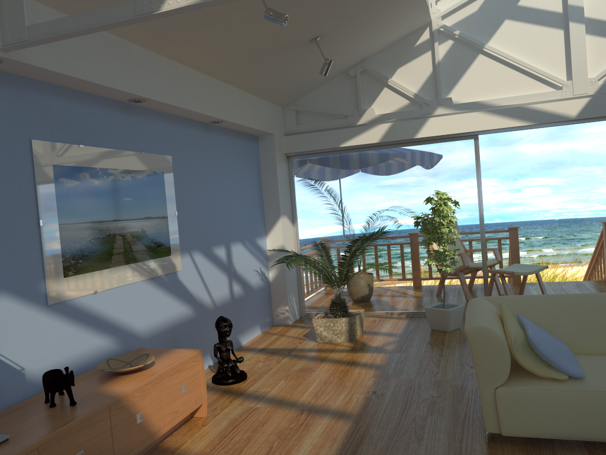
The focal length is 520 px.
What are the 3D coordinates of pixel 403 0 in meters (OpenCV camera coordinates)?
(0.93, -2.10, 4.86)

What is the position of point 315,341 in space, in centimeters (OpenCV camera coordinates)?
(12, 114, 524)

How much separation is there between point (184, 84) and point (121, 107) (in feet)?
2.08

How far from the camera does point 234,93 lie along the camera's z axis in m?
5.05

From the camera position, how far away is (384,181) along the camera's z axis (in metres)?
6.04

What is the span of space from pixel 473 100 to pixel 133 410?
15.1 feet

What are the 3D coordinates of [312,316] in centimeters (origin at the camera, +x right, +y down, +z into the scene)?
(12, 109, 640)

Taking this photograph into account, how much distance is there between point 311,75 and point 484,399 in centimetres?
396

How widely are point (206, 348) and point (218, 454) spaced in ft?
5.71

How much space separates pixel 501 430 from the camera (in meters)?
2.75

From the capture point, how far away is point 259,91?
17.9ft

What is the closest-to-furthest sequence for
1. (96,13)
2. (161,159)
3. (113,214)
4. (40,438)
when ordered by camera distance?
(40,438) < (96,13) < (113,214) < (161,159)

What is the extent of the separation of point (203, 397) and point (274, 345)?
1747mm

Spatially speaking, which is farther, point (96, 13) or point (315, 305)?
point (315, 305)

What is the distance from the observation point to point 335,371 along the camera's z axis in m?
4.26

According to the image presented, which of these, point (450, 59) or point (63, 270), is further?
point (450, 59)

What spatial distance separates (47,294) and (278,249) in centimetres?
279

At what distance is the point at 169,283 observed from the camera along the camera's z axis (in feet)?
13.6

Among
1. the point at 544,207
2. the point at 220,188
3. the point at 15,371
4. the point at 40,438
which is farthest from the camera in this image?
the point at 544,207

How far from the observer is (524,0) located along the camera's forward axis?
5442 millimetres

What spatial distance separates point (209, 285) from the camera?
15.6 feet

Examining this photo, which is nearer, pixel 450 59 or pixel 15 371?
pixel 15 371

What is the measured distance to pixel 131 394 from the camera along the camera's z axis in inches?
111
